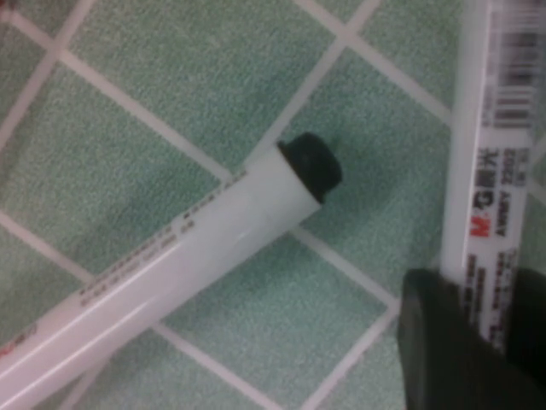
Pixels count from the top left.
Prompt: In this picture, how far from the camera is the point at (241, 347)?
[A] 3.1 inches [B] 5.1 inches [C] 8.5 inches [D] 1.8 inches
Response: [B] 5.1 inches

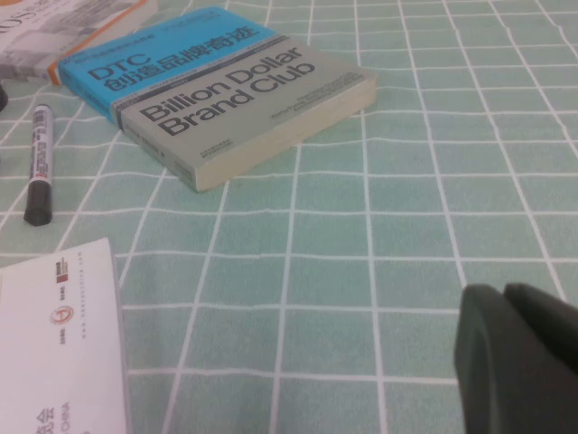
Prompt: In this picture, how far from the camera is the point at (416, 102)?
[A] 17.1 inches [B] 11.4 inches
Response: [A] 17.1 inches

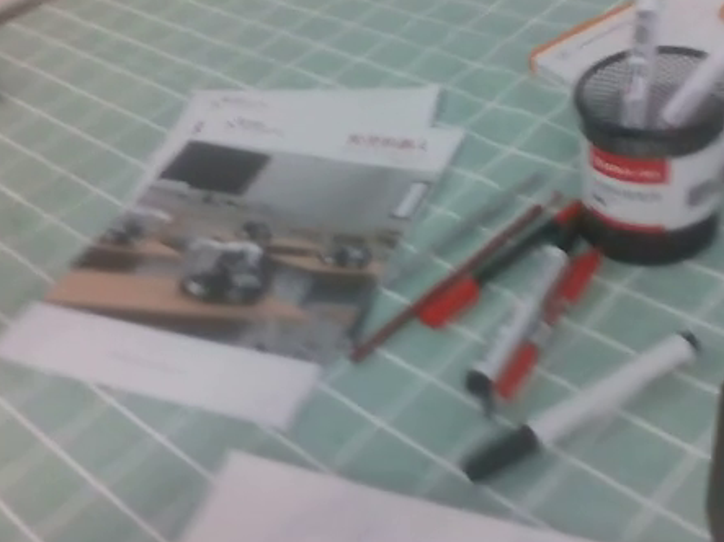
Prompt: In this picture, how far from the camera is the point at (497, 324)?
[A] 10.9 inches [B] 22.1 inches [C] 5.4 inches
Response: [B] 22.1 inches

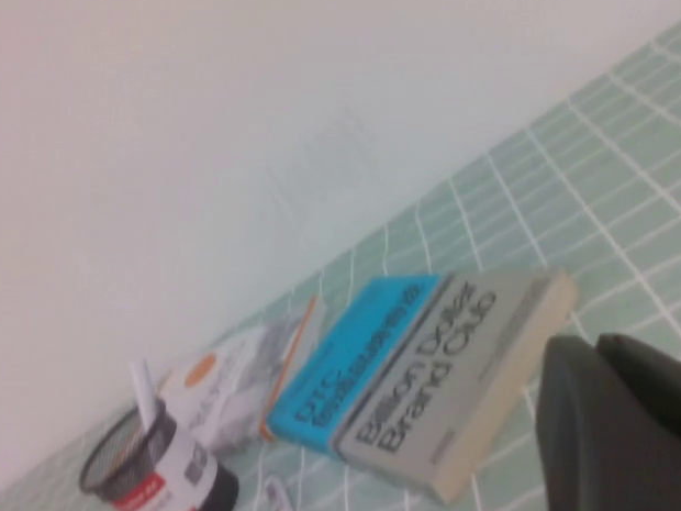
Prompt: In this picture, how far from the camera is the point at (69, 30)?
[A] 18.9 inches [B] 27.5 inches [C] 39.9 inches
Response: [B] 27.5 inches

